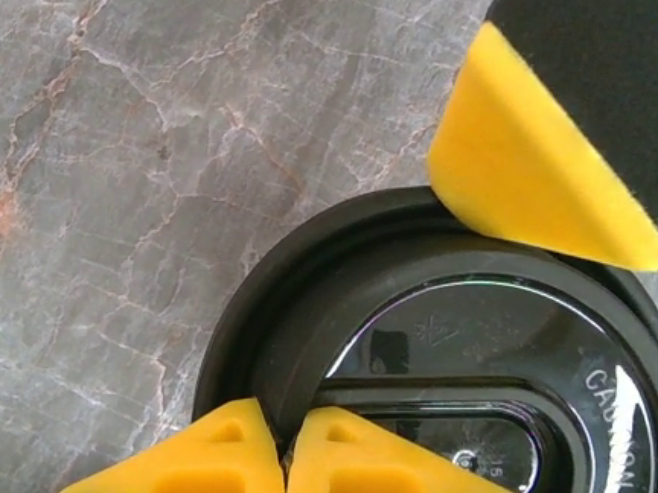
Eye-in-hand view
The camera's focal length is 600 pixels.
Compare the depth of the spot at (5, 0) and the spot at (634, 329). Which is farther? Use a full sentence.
Depth comparison of the spot at (5, 0) and the spot at (634, 329): the farther is the spot at (5, 0).
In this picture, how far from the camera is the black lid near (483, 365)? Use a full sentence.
From the look of it, the black lid near (483, 365) is 9.8 centimetres from the camera.
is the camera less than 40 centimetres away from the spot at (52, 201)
yes
